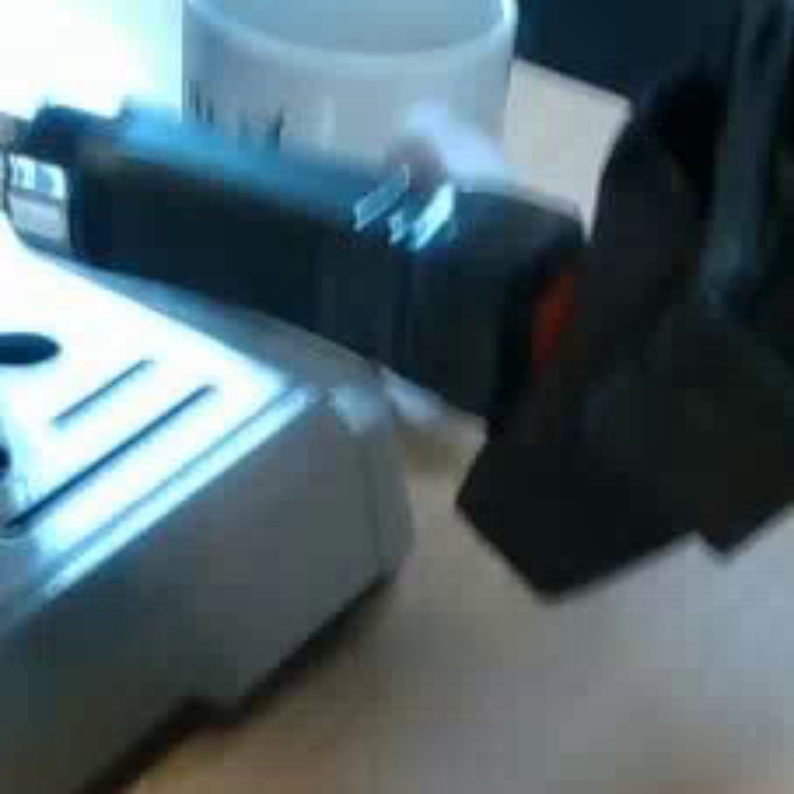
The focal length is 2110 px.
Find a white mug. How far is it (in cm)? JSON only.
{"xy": [327, 22], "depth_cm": 55.1}
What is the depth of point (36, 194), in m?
0.305
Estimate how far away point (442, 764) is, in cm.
44.4
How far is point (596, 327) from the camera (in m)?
0.255
